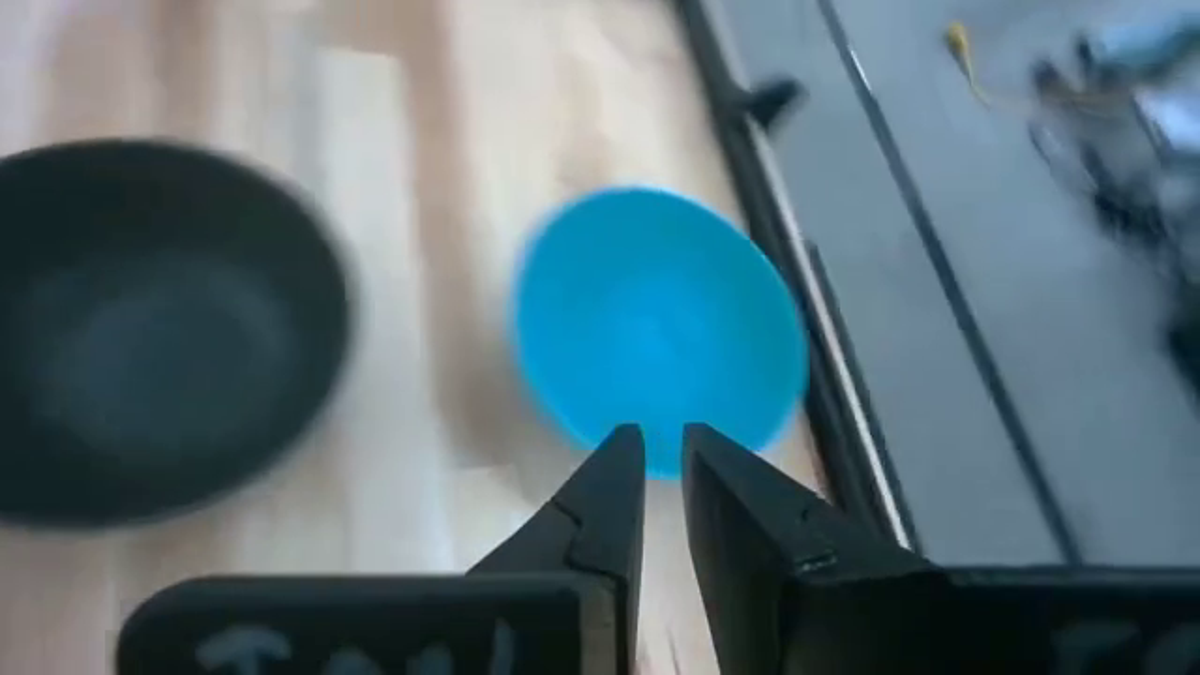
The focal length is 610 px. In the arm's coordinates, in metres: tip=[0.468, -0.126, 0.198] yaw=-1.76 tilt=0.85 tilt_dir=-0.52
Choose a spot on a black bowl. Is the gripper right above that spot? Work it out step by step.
Black bowl: pixel (177, 308)
Spot straight below the gripper: (471, 550)
Offset right in the image ~ -0.144 m
Offset up in the image ~ 0.096 m
Image right, in the arm's axes = (cos(yaw), sin(yaw)) = (cos(-1.76), sin(-1.76)) = (-0.188, -0.982)
Image up, in the arm's axes = (-sin(yaw), cos(yaw)) = (0.982, -0.188)
Move = offset right * image right + offset up * image up = -0.144 * (-0.188, -0.982) + 0.096 * (0.982, -0.188) = (0.121, 0.123) m
New position = tip + move = (0.468, -0.126) + (0.121, 0.123) = (0.589, -0.003) m
Length of the move = sqrt(0.121**2 + 0.123**2) = 0.173 m
Lined up (within 0.02 m)? 0.173 >= 0.02, so no
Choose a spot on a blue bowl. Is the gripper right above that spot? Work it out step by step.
Blue bowl: pixel (660, 340)
Spot straight below the gripper: (471, 550)
Offset right in the image ~ 0.091 m
Offset up in the image ~ 0.113 m
Image right, in the arm's axes = (cos(yaw), sin(yaw)) = (cos(-1.76), sin(-1.76)) = (-0.188, -0.982)
Image up, in the arm's axes = (-sin(yaw), cos(yaw)) = (0.982, -0.188)
Move = offset right * image right + offset up * image up = 0.091 * (-0.188, -0.982) + 0.113 * (0.982, -0.188) = (0.094, -0.111) m
New position = tip + move = (0.468, -0.126) + (0.094, -0.111) = (0.562, -0.237) m
Length of the move = sqrt(0.094**2 + (-0.111)**2) = 0.145 m
Lined up (within 0.02 m)? 0.145 >= 0.02, so no
